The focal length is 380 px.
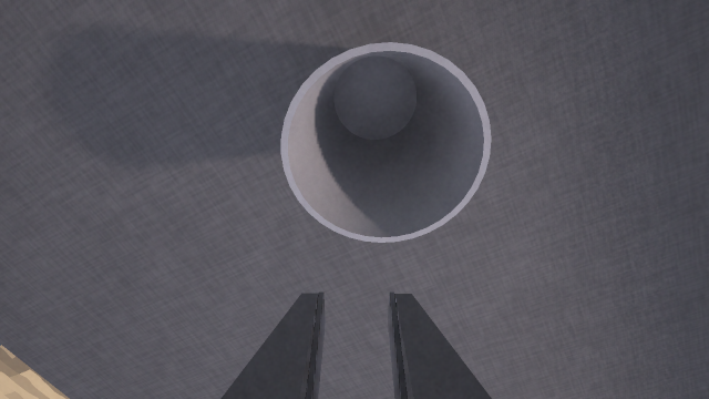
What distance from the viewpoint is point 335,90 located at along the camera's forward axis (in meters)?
0.259

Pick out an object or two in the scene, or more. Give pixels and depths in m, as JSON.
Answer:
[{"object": "cup", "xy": [386, 142], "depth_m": 0.268}]

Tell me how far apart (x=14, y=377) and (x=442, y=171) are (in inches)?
83.69

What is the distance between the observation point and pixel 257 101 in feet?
0.874

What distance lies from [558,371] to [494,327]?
97 mm

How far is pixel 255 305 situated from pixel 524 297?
0.247m

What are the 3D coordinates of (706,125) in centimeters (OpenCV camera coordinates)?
(25.2, -5.3, 27.1)

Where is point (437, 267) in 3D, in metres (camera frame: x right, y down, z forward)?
(0.072, 0.059, 0.330)

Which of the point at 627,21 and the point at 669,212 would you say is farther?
the point at 669,212

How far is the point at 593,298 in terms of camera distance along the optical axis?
1.129ft

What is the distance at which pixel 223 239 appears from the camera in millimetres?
319

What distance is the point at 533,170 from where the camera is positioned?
0.288m

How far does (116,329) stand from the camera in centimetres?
36.7

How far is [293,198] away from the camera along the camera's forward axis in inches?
11.85

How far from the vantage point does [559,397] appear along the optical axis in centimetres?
40.6

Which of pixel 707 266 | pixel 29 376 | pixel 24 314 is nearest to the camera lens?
pixel 707 266

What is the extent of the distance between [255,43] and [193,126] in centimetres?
7.6

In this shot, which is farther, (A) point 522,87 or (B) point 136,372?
(B) point 136,372
